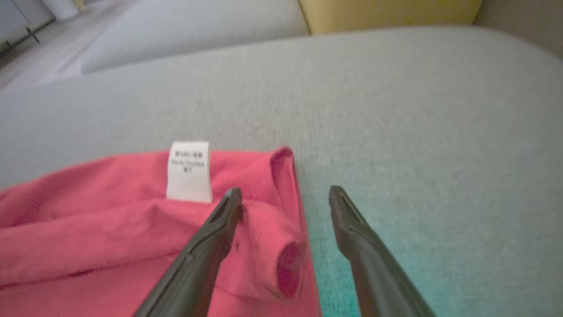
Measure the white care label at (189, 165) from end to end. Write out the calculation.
Actual size ≈ 3.2 cm
Edge pixels: (189, 141), (189, 200)
Apparent size = 200 − 141 = 59 px
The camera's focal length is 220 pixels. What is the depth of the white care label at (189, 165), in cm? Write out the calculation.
Depth = focal length × actual size ÷ apparent size = 220 × 3.2 ÷ 59 = 11.9 cm
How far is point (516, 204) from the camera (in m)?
0.130
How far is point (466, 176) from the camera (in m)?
0.144
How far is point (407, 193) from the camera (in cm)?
14.0
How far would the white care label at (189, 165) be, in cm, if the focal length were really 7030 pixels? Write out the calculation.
Depth = focal length × actual size ÷ apparent size = 7030 × 3.2 ÷ 59 = 381.3 cm
